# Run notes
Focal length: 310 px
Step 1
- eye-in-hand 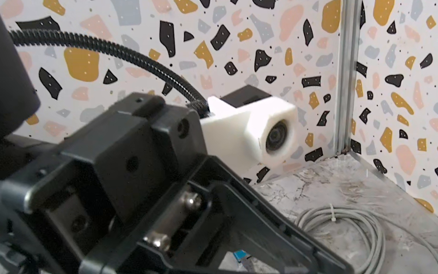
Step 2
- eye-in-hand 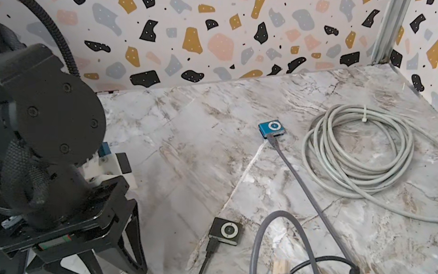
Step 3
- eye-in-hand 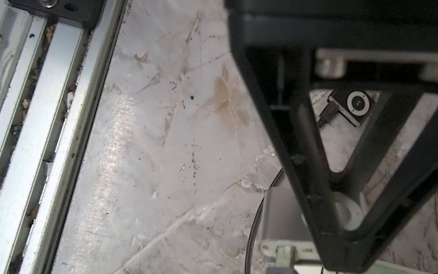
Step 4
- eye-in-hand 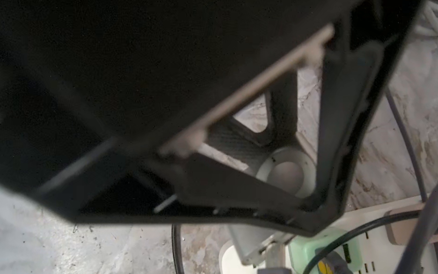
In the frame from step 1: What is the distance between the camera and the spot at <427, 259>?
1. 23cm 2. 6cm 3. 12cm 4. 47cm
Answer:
4. 47cm
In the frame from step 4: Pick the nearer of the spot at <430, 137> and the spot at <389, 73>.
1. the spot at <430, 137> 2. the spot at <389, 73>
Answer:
2. the spot at <389, 73>
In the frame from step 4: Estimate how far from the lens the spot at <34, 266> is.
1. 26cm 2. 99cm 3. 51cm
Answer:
1. 26cm
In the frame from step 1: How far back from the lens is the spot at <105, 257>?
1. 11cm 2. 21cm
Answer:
1. 11cm
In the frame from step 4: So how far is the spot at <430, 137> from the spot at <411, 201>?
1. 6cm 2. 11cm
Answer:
1. 6cm
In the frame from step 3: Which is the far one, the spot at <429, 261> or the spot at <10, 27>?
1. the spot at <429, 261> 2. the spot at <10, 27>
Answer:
2. the spot at <10, 27>
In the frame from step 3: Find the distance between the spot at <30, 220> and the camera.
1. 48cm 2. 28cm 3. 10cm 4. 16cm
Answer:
2. 28cm
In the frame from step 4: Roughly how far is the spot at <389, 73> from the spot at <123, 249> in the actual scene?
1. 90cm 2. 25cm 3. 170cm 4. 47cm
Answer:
2. 25cm
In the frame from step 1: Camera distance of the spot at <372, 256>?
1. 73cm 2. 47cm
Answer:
2. 47cm
